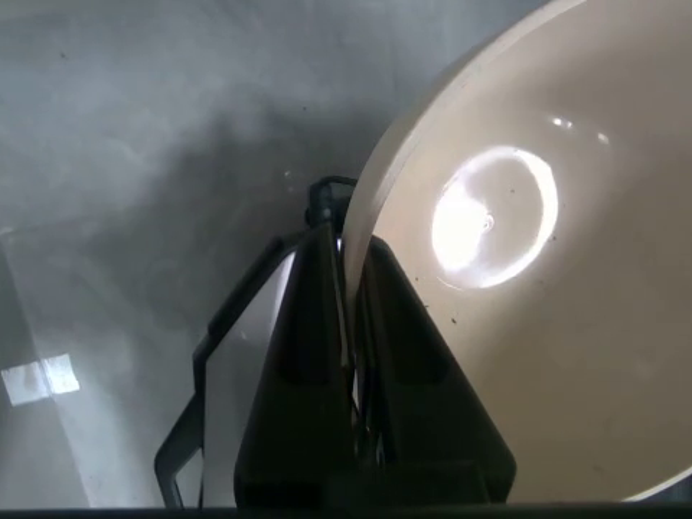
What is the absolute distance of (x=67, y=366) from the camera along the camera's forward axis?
2.130 feet

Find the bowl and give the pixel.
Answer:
[584,289]

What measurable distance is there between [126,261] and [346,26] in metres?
0.44

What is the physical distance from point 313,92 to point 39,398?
1.862 feet

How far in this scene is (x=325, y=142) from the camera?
25.70 inches

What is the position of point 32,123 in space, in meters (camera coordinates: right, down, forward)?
(-0.393, -0.171, 0.553)

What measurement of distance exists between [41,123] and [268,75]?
295 millimetres

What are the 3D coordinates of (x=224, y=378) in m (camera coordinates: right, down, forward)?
(-0.124, 0.120, 0.463)

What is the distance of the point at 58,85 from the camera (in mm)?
551

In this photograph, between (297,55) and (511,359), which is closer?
(511,359)

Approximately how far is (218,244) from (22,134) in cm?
28.0

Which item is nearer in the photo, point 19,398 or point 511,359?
point 511,359

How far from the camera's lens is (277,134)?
634mm

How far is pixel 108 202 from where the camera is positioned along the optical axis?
59.9cm

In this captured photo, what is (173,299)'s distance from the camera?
65.6cm

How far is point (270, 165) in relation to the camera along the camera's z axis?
25.26 inches

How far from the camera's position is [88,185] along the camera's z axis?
1.926 feet

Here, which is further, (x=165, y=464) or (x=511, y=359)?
(x=165, y=464)
